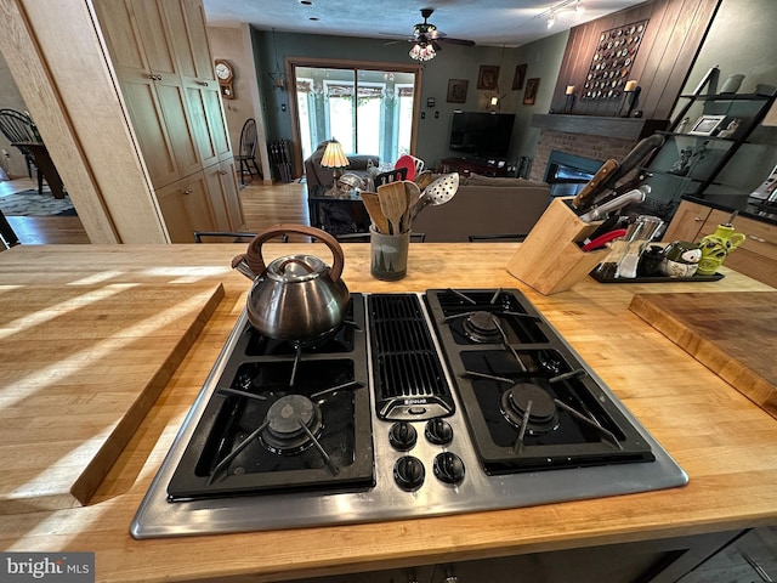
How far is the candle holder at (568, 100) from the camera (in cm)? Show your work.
Edge pixels: (570, 85), (568, 113)
Actual span ~ 37.5 cm
Apparent span = sqrt((570 - 568)**2 + (113 - 85)**2) = 28 px
Focal length ~ 320 px
Distance from the camera = focal length * actual span / apparent span = 320 * 37.5 / 28 = 428.6 cm
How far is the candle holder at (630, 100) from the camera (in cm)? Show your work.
Edge pixels: (634, 79), (625, 117)
Actual span ~ 40.4 cm
Apparent span = sqrt((634 - 625)**2 + (117 - 79)**2) = 39 px
Distance from the camera = focal length * actual span / apparent span = 320 * 40.4 / 39 = 331.5 cm
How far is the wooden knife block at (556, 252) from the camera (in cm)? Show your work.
Edge pixels: (570, 199), (513, 277)
Actual span ~ 27.4 cm
Apparent span = sqrt((570 - 513)**2 + (277 - 199)**2) = 97 px
Distance from the camera = focal length * actual span / apparent span = 320 * 27.4 / 97 = 90.4 cm
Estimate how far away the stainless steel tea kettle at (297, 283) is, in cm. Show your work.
Edge pixels: (231, 265), (344, 265)
Actual span ~ 22.1 cm
Apparent span = 344 - 231 = 113 px
Distance from the camera = focal length * actual span / apparent span = 320 * 22.1 / 113 = 62.6 cm
